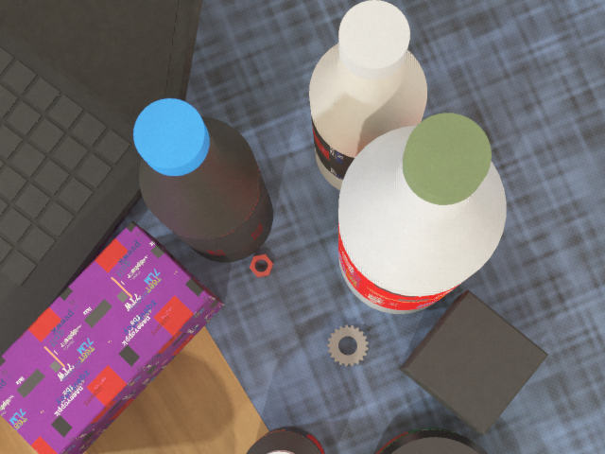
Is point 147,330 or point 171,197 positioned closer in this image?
point 171,197

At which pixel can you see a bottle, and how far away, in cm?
(202, 181), 48.8 cm

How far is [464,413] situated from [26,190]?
30.1 cm

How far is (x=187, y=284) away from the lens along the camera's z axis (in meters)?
0.60

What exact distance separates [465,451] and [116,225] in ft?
0.83

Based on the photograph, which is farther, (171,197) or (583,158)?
(583,158)

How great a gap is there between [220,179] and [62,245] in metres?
0.20

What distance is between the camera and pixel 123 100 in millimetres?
653

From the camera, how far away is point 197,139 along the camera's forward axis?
0.45 metres

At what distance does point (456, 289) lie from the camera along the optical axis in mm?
666

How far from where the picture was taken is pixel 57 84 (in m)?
0.68

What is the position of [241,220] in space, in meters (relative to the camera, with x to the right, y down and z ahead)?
(-0.031, -0.003, 0.552)

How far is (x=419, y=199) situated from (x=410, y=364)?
22.8 cm

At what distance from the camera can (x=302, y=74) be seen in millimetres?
688

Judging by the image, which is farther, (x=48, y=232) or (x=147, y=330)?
(x=48, y=232)

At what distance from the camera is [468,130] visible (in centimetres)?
37.3

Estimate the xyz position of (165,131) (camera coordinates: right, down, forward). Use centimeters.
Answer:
(-5.7, -4.0, 44.8)

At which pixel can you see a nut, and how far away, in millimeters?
(256, 260), 665 millimeters

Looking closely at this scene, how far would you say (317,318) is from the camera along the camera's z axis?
2.185 ft
